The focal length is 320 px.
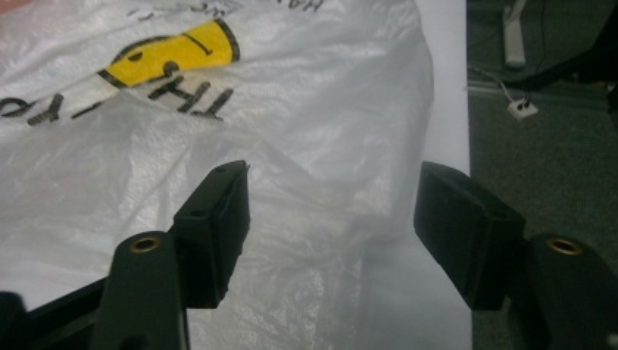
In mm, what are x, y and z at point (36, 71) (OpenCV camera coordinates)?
(-228, -87, 264)

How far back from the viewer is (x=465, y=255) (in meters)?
0.078

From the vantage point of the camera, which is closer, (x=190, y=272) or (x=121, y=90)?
(x=190, y=272)

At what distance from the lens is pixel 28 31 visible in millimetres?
314

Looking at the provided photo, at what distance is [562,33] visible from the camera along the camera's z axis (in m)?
1.427

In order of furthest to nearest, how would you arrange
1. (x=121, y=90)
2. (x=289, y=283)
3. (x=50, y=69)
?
(x=50, y=69)
(x=121, y=90)
(x=289, y=283)

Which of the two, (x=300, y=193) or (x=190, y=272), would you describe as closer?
(x=190, y=272)

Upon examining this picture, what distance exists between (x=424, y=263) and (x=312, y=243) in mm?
48

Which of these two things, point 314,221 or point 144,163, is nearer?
point 314,221

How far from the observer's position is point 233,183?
85 millimetres

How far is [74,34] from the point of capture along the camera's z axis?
0.300 m

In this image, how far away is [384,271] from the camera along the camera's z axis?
5.21 inches

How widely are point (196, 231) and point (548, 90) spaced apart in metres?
1.502

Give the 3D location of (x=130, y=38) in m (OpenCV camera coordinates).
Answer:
(-0.159, -0.121, 0.281)

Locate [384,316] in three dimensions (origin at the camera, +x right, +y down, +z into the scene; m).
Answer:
(0.029, 0.054, 0.122)

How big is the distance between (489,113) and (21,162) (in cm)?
129.3

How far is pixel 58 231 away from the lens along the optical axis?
0.507 feet

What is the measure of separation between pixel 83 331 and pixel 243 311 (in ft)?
0.232

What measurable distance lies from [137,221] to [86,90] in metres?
0.143

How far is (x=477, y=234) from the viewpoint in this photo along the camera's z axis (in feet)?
0.242

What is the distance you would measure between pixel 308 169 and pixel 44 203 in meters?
0.142

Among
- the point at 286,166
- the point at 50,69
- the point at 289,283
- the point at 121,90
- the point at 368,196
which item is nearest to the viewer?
the point at 289,283

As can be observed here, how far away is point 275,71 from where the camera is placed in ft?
0.730
